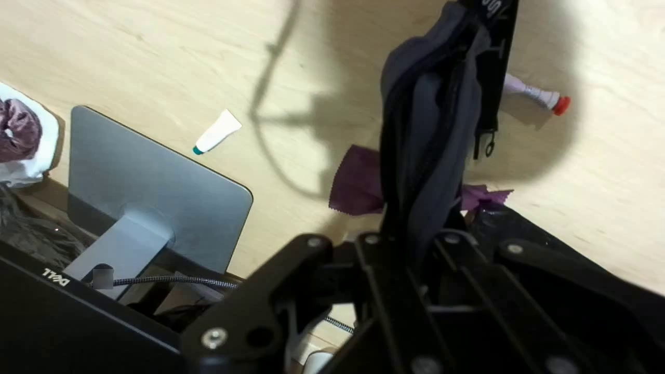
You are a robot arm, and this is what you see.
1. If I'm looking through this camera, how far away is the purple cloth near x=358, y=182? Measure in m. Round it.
Maybe 0.42 metres.
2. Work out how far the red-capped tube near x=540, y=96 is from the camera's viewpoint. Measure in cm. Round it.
34 centimetres from the camera.
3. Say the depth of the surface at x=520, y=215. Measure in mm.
Close to 374 millimetres.
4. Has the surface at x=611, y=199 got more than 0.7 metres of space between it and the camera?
No
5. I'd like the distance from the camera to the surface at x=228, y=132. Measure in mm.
431 millimetres.
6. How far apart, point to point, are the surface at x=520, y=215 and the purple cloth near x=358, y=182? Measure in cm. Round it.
Straight line: 17 centimetres.
